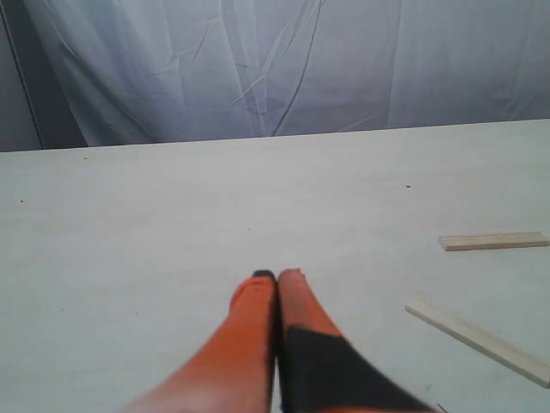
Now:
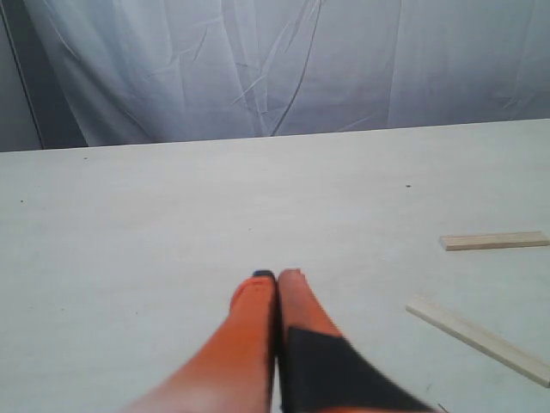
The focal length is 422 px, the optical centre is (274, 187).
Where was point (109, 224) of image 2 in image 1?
[108, 223]
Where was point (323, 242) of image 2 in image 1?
[322, 242]
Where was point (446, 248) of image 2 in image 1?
[445, 248]
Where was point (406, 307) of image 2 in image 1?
[405, 307]
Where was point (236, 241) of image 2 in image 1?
[235, 241]
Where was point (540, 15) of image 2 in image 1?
[540, 16]
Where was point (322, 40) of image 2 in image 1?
[322, 41]
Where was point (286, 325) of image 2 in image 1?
on the gripper
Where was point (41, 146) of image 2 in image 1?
[41, 146]
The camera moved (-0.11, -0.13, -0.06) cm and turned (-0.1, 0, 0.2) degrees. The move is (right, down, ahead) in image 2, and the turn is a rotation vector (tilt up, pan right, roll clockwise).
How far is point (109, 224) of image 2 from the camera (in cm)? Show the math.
Match in image 1: (108, 223)
Lens distortion: small
Without the rotation = (108, 223) rotated by (0.1, 0, -0.2) degrees = (108, 223)
Disparity in x = 108 - 109 = -1 px, too small to triangulate
Estimated depth: about 47.6 cm
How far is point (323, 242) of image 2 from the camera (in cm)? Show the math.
Match in image 1: (322, 242)
Lens distortion: small
Without the rotation = (322, 242) rotated by (0.1, 0, -0.2) degrees = (322, 241)
Disparity in x = 322 - 323 = -1 px, too small to triangulate
Estimated depth: about 44.8 cm
